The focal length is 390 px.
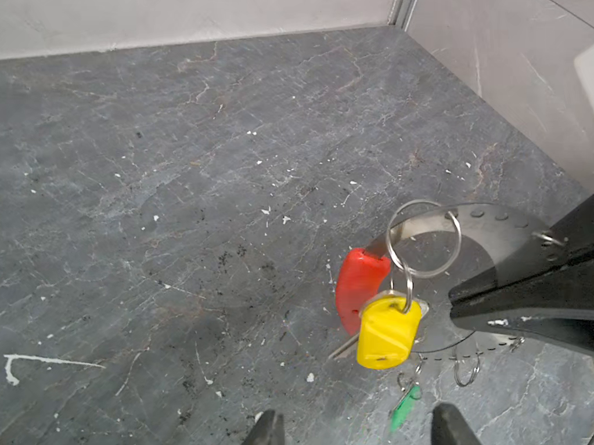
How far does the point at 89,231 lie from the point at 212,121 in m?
0.20

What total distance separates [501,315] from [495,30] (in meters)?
0.76

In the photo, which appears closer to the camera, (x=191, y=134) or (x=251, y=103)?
(x=191, y=134)

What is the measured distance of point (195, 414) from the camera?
32.5 centimetres

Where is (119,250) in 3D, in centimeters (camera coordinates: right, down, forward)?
(-16.3, 2.3, 40.3)

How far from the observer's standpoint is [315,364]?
35.9 centimetres

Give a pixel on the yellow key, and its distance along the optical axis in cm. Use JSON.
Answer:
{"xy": [389, 332], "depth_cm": 14.6}

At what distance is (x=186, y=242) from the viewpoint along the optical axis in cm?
41.9

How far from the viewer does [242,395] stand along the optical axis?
33.6 cm

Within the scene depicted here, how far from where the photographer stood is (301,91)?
2.019 ft

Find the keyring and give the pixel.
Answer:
(496, 225)

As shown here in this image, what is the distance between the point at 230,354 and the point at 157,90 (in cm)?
36.0

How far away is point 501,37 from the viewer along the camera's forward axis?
70.2cm

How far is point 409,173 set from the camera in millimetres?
541

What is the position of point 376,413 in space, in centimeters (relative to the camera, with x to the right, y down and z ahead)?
(7.2, 15.6, 33.9)

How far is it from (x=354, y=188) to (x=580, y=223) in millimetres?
381

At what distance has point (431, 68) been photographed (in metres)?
0.75

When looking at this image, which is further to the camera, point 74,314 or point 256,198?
point 256,198

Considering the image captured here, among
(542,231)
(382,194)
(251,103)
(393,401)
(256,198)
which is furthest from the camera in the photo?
(251,103)
